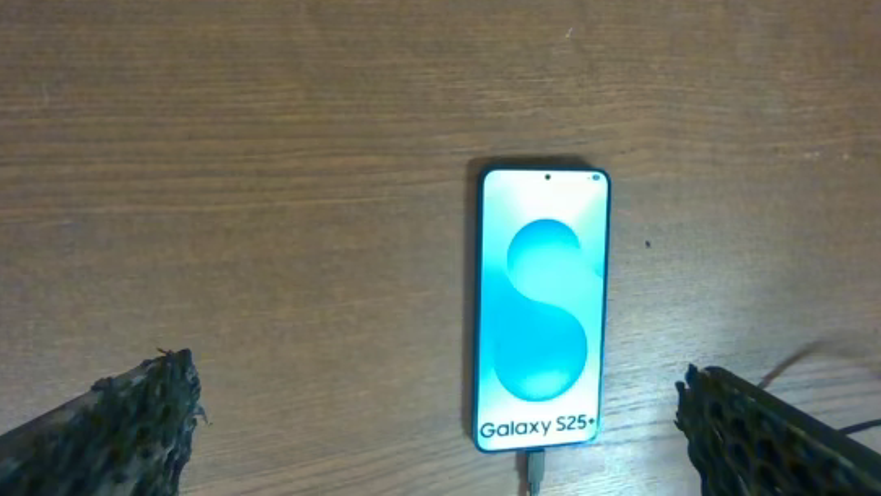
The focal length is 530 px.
**Question:** Where along the depth axis is the phone, counting from the camera?
A: 81.8cm
B: 17.1cm
C: 28.8cm
D: 48.6cm
**Answer:** C

**Question:** Let me know the length of the phone.
A: 35.5cm
B: 15.6cm
C: 23.5cm
D: 53.4cm
**Answer:** B

**Question:** is the phone thinner than 3cm across
A: No
B: Yes
**Answer:** A

